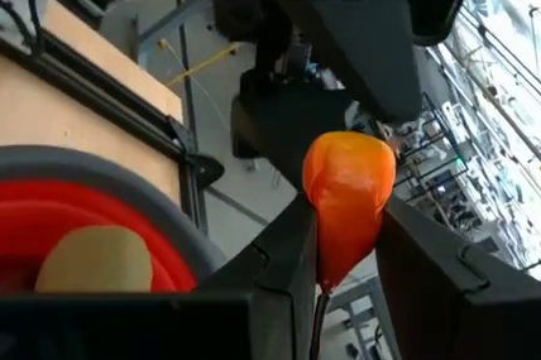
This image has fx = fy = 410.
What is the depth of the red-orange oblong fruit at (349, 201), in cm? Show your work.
Real span ~ 3.5 cm
Edges: (349, 132), (349, 270)
Apparent span = 270 - 132 = 138 px
Distance from the camera = focal length * real span / apparent span = 410 * 3.5 / 138 = 10.4 cm
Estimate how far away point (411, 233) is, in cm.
7.7
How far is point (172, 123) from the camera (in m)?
0.708
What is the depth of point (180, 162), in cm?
70.0
